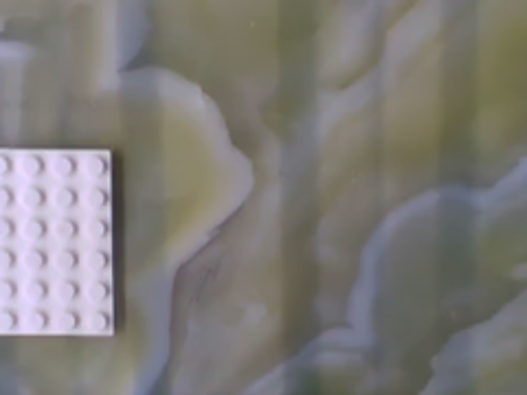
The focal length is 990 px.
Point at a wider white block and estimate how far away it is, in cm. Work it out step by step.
Location: (51, 255)
Edges: (47, 150), (52, 335)
Apparent span = sqrt((52 - 47)**2 + (335 - 150)**2) = 185 px
Real span ~ 4.7 cm
Depth = focal length * real span / apparent span = 990 * 4.7 / 185 = 25.2 cm
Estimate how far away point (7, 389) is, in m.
0.263
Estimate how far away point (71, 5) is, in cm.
24.4
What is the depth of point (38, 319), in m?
0.253
